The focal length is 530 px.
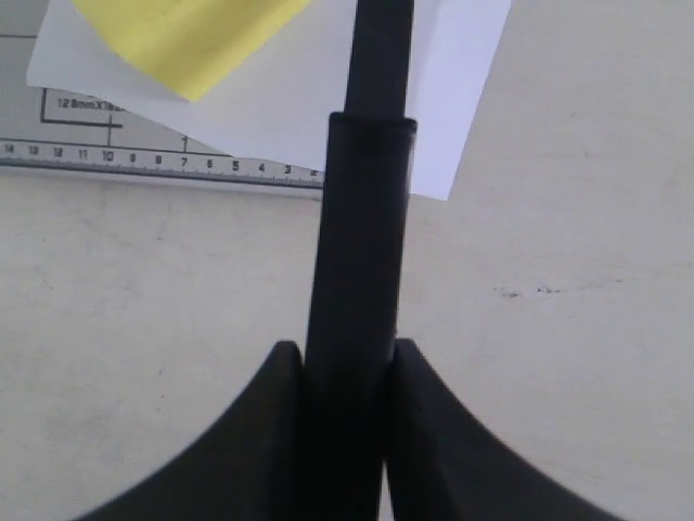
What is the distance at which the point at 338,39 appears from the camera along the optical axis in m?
0.202

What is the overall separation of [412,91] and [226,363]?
144mm

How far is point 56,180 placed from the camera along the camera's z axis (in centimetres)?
25.2

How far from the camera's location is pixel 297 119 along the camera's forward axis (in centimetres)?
20.4

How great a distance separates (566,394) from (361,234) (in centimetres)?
17.7

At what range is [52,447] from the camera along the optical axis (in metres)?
0.254

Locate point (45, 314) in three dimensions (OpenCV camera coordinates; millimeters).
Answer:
(-139, 39, 254)

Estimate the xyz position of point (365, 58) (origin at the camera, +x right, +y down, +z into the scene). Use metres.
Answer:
(0.005, -0.035, 0.108)

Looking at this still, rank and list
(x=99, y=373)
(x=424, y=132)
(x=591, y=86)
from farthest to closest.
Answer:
(x=99, y=373), (x=591, y=86), (x=424, y=132)

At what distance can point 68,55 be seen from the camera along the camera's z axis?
8.37 inches

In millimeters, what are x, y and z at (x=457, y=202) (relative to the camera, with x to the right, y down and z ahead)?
(51, -12, 236)

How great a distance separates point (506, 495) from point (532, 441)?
0.190 meters

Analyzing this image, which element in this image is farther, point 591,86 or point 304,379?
point 591,86

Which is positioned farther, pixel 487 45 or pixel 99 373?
pixel 99 373

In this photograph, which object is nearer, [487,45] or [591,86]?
[487,45]

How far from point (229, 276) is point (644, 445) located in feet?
0.637

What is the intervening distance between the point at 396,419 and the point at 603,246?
0.177 meters

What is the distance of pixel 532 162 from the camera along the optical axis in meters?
0.232

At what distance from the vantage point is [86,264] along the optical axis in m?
0.252

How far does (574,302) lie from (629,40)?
113mm

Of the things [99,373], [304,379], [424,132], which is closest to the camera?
[304,379]

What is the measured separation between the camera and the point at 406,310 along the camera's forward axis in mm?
238

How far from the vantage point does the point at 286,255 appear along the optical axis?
0.242m
